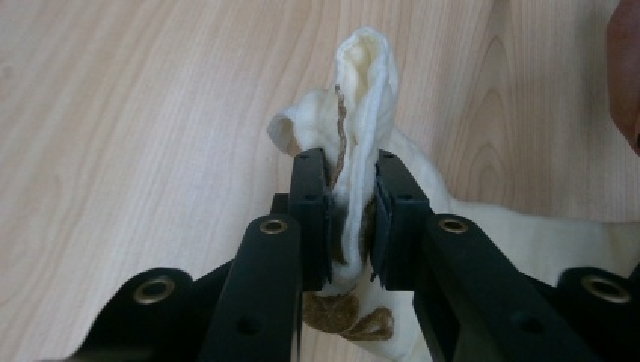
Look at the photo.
what is distance of the surface at [228, 145] to the camera
Reply in plain English.
=> The camera is 0.191 meters from the surface at [228, 145].
From the camera, how far is the surface at [175, 128]? Reply in plain English.
=> Looks like 0.194 meters.
how far away is the surface at [518, 202] from the camera in this shot
Reply in plain English.
=> Looks like 0.178 meters.
The surface at [243, 67] is it farther from camera than the surface at [249, 240]?
=> Yes
Find the depth of the surface at [292, 223]. Reply in plain English.
=> About 0.077 meters from the camera.
Distance of the surface at [254, 201] from the lens? Reply in plain English.
=> Looks like 0.180 meters.
